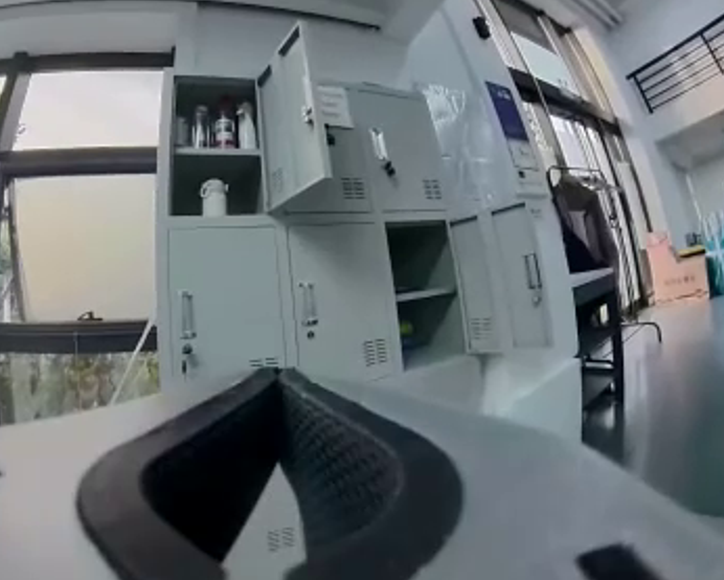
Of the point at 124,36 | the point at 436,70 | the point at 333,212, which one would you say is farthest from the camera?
the point at 436,70

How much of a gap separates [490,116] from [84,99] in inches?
99.42

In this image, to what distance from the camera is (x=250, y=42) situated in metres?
1.173

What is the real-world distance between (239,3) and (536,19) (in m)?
4.978

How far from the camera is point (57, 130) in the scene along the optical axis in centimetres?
97.4

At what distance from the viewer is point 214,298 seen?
2.195 ft

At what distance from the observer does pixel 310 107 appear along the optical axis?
574 mm

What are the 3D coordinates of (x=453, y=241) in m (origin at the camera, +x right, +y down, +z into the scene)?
(0.296, -0.147, 1.033)

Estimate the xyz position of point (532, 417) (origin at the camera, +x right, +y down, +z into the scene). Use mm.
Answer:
(584, 443, 1070)

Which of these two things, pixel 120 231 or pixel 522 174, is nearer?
pixel 120 231

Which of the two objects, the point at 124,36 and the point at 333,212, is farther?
the point at 124,36

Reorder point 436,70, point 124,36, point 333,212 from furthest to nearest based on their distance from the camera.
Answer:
1. point 436,70
2. point 124,36
3. point 333,212

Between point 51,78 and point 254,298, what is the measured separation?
1809mm

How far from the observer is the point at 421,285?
4.081 ft

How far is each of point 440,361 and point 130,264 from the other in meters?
1.395

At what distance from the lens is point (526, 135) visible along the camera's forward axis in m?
2.120

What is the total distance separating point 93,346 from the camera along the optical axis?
3.413 feet

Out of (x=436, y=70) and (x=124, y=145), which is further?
(x=436, y=70)

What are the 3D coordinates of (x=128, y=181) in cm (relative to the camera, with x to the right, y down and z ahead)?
(-113.0, -49.8, 119.6)

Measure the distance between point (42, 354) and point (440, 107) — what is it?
203.0 cm

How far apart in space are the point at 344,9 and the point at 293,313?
172.3 cm

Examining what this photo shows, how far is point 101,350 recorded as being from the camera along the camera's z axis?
3.477ft

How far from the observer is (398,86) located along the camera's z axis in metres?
1.594
